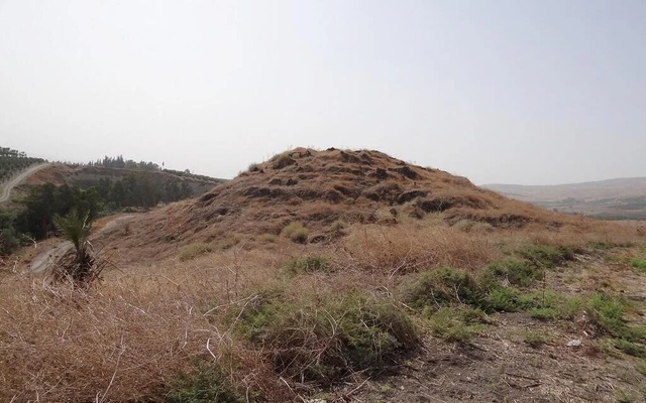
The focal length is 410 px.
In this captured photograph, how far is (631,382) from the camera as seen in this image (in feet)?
10.9

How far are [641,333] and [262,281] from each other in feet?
13.7

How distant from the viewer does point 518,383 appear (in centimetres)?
325

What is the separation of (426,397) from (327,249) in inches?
275

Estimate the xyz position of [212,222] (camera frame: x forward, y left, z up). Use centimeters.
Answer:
(1770, 481, -90)

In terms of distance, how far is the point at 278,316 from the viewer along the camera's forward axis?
3.62 metres

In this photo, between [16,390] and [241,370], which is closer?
[16,390]

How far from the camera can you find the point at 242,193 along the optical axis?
19938 mm

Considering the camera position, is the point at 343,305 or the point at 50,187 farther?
the point at 50,187

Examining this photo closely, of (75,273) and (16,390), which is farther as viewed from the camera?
(75,273)

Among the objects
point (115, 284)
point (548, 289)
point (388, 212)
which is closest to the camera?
point (115, 284)

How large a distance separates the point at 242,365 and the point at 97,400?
3.02ft

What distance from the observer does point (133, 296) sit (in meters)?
3.84

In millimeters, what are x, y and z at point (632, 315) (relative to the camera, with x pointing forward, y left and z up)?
(5082, -3868, -1432)

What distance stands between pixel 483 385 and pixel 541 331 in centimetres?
167

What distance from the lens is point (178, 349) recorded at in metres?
2.87

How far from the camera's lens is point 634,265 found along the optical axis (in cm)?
823

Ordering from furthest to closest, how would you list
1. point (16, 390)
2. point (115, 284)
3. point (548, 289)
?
point (548, 289) > point (115, 284) > point (16, 390)

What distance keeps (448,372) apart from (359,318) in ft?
2.88

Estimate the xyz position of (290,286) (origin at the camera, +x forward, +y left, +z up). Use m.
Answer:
(4.58, 0.37, -0.96)

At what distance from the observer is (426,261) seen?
6758mm

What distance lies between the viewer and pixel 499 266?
6883 millimetres

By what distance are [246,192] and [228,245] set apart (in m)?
6.42
